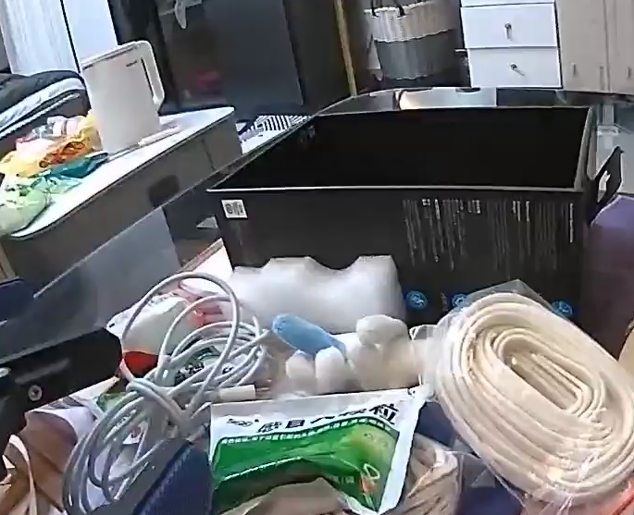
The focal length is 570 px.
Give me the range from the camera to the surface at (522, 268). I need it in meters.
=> 0.220 m
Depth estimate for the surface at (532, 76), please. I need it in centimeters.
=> 183.8 cm
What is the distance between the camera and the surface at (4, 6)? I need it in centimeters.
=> 297.7 cm
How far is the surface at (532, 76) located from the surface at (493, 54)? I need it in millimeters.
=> 162 mm
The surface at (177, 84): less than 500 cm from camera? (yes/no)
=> yes
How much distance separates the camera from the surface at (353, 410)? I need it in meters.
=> 0.180 m
